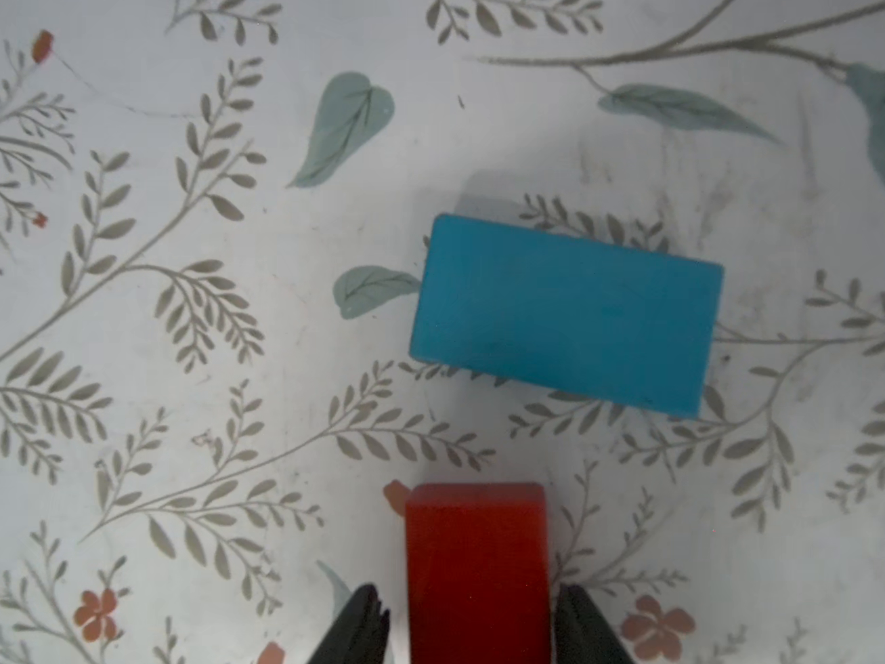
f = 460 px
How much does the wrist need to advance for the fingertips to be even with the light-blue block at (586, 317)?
0.02m.

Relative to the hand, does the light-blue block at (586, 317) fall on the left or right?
Right.

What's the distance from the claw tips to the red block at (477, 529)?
0.02m.

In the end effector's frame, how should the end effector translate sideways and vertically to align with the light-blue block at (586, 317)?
Right by 0.02m, up by 0.05m.

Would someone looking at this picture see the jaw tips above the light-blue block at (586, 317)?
No.

